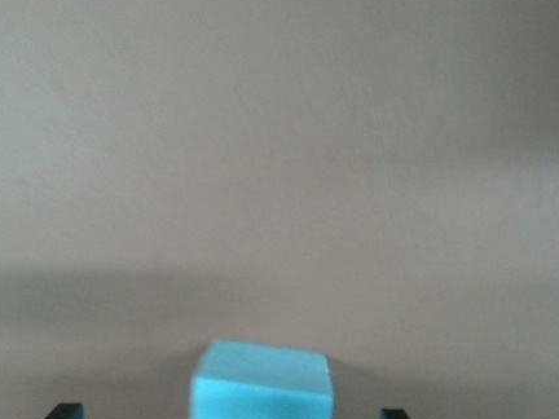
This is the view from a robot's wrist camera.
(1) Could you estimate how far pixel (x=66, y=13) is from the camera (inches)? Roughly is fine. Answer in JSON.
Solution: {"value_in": 10}
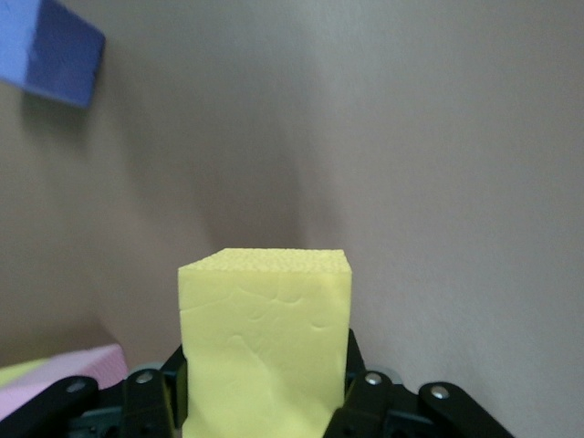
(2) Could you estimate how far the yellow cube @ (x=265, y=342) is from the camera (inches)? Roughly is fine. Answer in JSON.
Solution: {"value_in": 5}
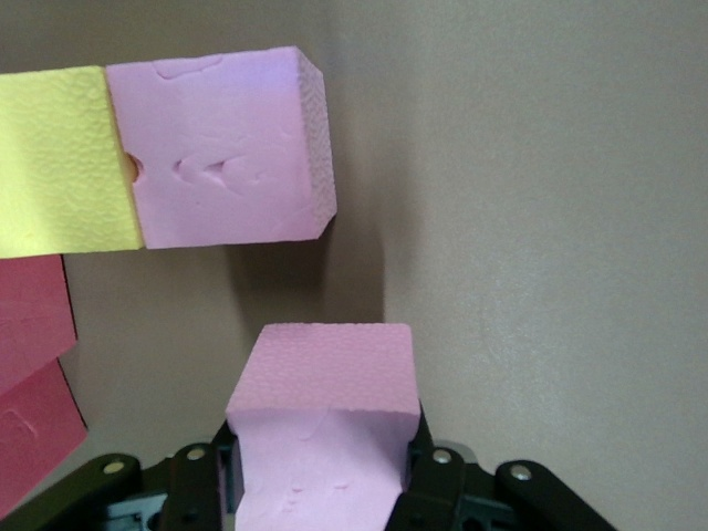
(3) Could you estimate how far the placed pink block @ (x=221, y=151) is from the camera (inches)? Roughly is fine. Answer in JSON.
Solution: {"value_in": 5}
